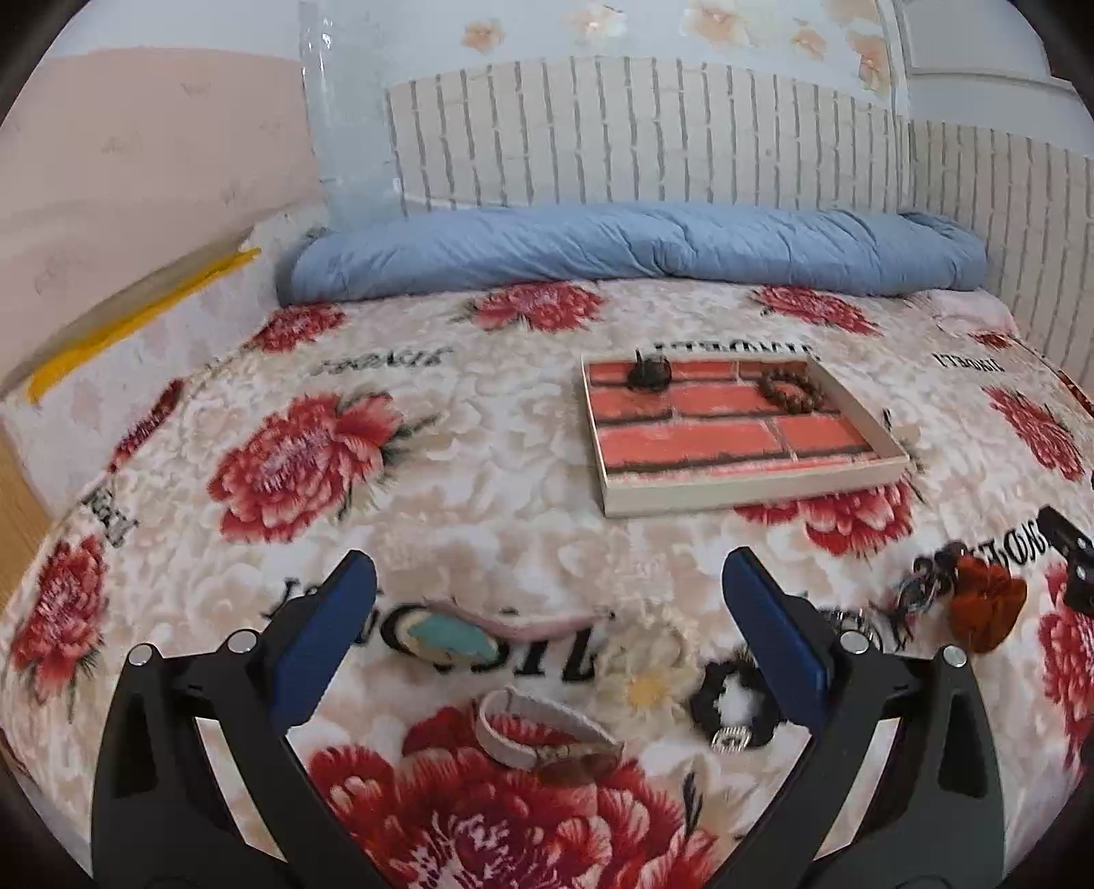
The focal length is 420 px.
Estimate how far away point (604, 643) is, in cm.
25.3
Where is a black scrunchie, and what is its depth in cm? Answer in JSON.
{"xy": [704, 701], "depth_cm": 19.8}
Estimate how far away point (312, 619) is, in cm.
7.5
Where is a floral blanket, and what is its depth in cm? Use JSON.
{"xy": [419, 433], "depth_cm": 45.6}
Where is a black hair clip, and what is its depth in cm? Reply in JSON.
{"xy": [651, 375], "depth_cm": 47.9}
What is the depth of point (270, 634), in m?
0.068
